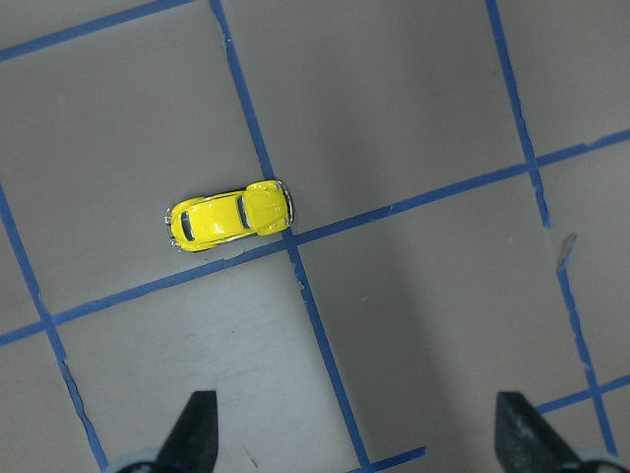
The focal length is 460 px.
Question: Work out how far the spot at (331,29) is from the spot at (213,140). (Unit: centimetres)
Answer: Approx. 14.5 centimetres.

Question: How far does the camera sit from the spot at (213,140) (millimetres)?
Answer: Approx. 418 millimetres.

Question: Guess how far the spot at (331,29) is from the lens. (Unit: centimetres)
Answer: Approx. 40.9 centimetres.

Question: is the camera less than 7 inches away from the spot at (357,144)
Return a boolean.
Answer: False

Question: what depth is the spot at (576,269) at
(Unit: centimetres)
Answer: Approx. 45.1 centimetres.

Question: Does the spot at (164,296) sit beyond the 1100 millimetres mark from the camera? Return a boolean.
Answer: False

